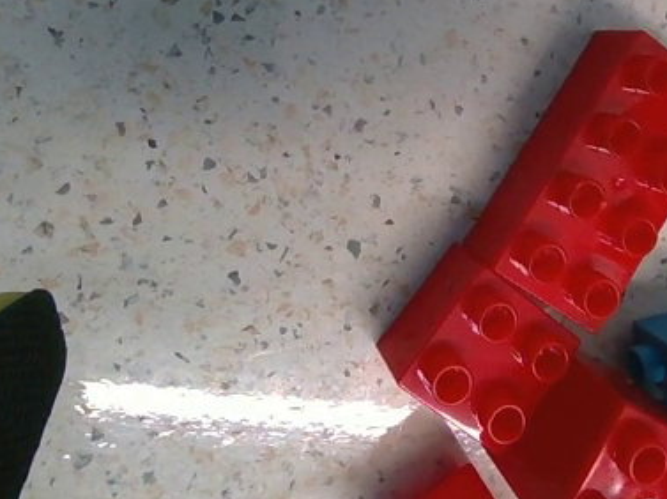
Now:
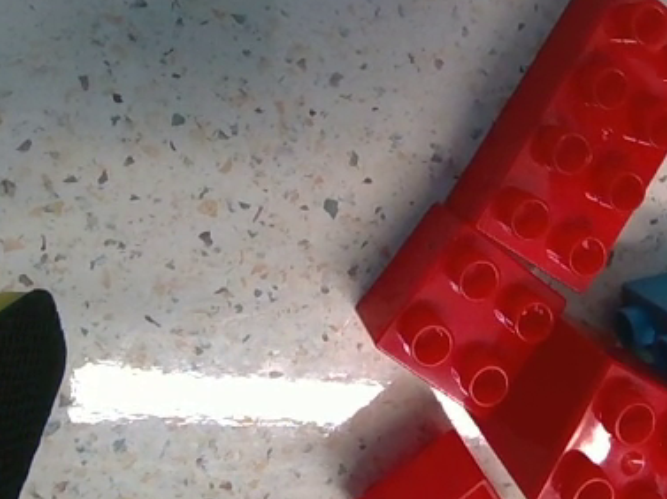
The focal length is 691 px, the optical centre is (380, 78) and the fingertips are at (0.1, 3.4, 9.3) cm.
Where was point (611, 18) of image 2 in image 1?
[625, 68]
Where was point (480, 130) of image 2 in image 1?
[497, 173]
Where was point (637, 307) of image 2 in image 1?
[648, 345]
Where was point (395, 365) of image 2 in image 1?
[415, 401]
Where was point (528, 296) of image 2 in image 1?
[544, 337]
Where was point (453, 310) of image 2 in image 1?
[473, 351]
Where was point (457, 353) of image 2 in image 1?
[476, 391]
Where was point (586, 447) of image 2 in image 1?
[601, 486]
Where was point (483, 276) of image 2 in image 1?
[502, 318]
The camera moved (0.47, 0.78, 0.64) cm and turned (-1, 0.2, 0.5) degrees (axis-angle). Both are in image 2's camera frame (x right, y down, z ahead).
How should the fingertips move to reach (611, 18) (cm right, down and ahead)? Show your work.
Same point in image 1: (625, 68)
Lens distortion: small
Corrected for the turn = (625, 68) rotated by (1, -0.2, -0.5) degrees = (622, 54)
Shift in y = 54 - 18 = 36 px
Pixels from centre = 54 - 78 = -24 px
Depth = (focal length · move down - pixels from centre · move ahead) / shift = (691 · 0.78 - (-24) · 0.64) / 36 = (538.98 - (-15.36)) / 36 = 554.34 / 36 = 15.4 cm
Right of the camera = (x - centre x) · depth / focal length = (611 - 380) · 15.4 / 691 = 5.1 cm
Down from the camera = (y - centre y) · depth / focal length = (18 - 78) · 15.4 / 691 = -1.3 cm
Offset = (right, down, depth) - fingertips = (5.1, -1.3, 15.4) - (0.1, 3.4, 9.3) = (5.0, -4.7, 6.1) cm
Would closing now pinch that exact spot? no
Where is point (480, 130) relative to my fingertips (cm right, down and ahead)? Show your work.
Same point in image 1: (497, 173)
Lens distortion: small
Corrected for the turn = (497, 173) rotated by (1, -0.2, -0.5) degrees = (495, 160)
Shift in y = 160 - 130 = 30 px
Pixels from centre = 160 - 78 = 82 px
Depth = (focal length · move down - pixels from centre · move ahead) / shift = (691 · 0.78 - 82 · 0.64) / 30 = (538.98 - 52.48) / 30 = 486.5 / 30 = 16.2 cm
Right of the camera = (x - centre x) · depth / focal length = (480 - 380) · 16.2 / 691 = 2.3 cm
Down from the camera = (y - centre y) · depth / focal length = (130 - 78) · 16.2 / 691 = 1.2 cm
Offset = (right, down, depth) - fingertips = (2.3, 1.2, 16.2) - (0.1, 3.4, 9.3) = (2.2, -2.2, 6.9) cm
Would closing now pinch that exact spot? no
